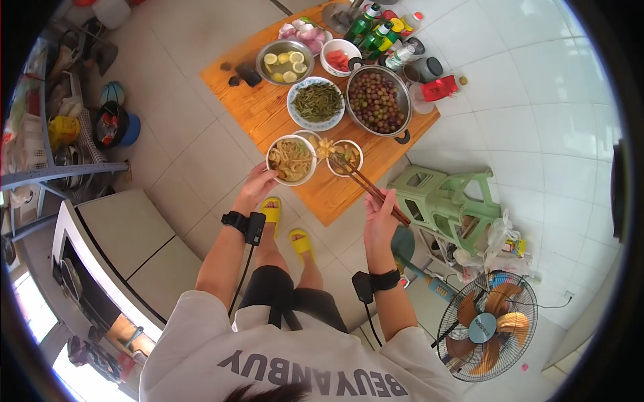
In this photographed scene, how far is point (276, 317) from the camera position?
0.44 metres

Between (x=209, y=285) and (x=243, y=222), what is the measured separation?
0.16m

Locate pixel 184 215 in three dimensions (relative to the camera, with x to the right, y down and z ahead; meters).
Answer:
(-0.775, 0.149, 1.074)

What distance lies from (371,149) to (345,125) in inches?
5.51

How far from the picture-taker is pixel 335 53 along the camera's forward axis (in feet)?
2.09

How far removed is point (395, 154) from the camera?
2.517ft

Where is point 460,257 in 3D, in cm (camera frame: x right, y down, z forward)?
(82.2, 36.9, 88.8)

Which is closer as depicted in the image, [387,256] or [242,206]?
[387,256]

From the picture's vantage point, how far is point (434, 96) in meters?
0.64

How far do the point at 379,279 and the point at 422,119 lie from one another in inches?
28.69

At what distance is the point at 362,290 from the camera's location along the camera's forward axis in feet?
1.23

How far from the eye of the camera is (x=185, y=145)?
1.04 meters

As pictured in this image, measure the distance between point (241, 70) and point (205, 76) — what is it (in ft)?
0.47

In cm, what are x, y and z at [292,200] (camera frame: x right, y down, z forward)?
(-12.8, 5.7, 127.8)

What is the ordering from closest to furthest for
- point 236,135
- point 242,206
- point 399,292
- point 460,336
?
point 399,292 → point 242,206 → point 460,336 → point 236,135

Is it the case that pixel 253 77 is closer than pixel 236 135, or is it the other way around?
pixel 253 77

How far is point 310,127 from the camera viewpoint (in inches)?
26.50

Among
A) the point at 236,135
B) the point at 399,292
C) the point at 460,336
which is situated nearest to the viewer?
the point at 399,292

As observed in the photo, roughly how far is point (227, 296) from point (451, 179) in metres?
1.17

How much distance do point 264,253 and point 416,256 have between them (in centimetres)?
128.7

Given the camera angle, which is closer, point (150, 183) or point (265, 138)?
point (265, 138)

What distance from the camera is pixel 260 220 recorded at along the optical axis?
42.7cm

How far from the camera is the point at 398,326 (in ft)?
1.16
